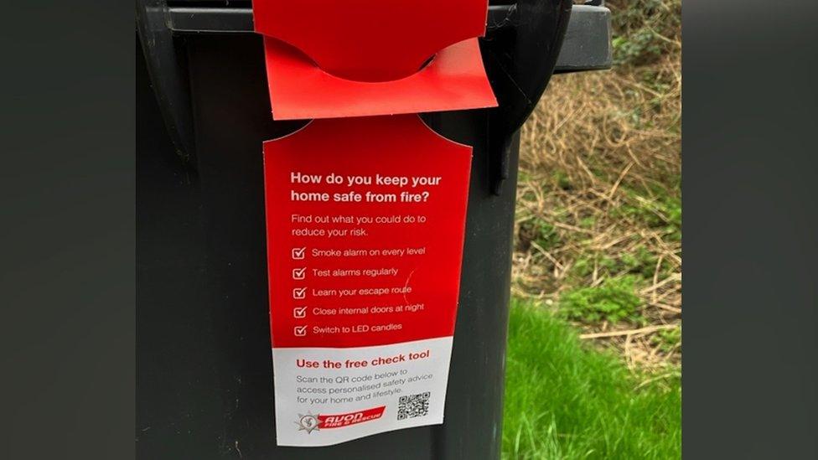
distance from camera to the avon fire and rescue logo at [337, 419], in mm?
It's about 858mm away.
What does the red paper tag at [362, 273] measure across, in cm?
Somewhere near 13.5cm.
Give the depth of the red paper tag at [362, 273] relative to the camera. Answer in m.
0.829m, roughly.
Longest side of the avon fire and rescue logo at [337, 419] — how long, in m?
around 0.064m
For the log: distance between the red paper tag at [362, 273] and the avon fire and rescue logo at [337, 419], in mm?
Approximately 114mm.
